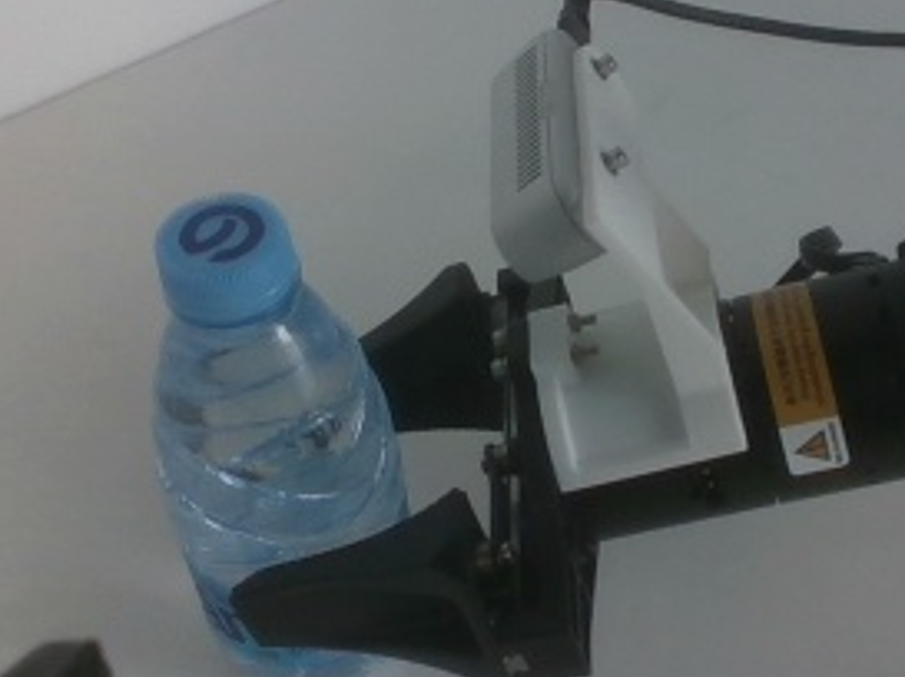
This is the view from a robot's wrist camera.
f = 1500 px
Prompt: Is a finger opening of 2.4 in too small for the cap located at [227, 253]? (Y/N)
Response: N.

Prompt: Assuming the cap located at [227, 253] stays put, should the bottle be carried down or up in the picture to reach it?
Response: Up.

